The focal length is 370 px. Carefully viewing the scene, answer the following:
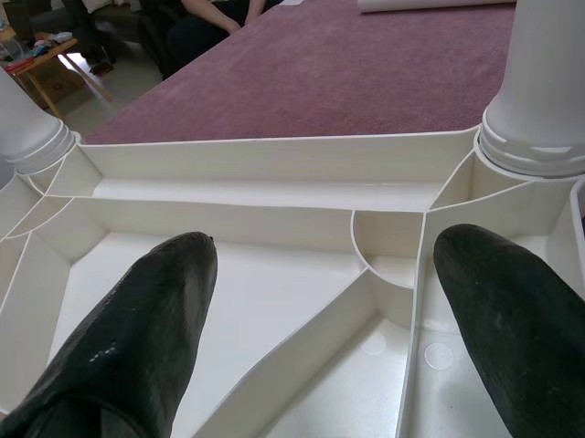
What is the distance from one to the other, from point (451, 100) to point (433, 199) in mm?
143

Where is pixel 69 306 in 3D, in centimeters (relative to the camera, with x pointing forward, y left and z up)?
(23.0, 14.0, -5.4)

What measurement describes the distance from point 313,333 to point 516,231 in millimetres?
100

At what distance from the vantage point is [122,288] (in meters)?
0.068

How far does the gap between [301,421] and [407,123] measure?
21.8cm

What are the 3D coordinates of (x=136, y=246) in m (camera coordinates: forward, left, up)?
(0.252, 0.107, -0.018)

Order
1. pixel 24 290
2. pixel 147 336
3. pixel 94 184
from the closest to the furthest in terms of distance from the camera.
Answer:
1. pixel 147 336
2. pixel 24 290
3. pixel 94 184

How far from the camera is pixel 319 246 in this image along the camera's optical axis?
7.75 inches

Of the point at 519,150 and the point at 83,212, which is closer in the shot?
the point at 519,150

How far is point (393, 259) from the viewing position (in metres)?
0.179

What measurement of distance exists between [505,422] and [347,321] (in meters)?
0.087

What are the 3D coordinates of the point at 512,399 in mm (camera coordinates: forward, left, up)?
(66, -39, -32)

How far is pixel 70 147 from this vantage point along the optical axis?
11.99 inches

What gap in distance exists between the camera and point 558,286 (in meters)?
0.066

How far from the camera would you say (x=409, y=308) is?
0.482 ft

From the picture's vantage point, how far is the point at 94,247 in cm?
26.4

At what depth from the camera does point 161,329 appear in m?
0.065

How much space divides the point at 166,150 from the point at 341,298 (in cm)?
18.2

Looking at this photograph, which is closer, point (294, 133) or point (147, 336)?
point (147, 336)

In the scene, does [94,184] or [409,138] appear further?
[94,184]

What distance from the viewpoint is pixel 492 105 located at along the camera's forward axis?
16.0 cm

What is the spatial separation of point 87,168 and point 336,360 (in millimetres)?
261

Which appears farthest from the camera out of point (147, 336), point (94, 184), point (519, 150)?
point (94, 184)
